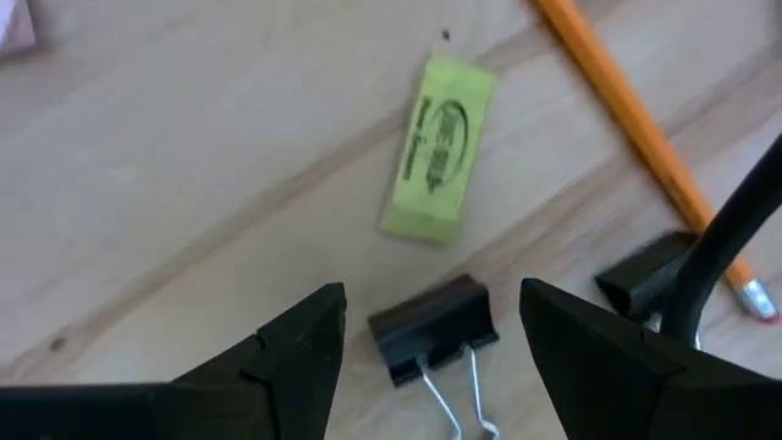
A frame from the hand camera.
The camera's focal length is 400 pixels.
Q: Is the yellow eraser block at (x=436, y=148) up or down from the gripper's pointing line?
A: Up.
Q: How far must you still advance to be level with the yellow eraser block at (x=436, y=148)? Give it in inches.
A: Roughly 0.4 inches.
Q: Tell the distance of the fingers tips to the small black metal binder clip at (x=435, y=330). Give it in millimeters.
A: Roughly 10 millimeters.
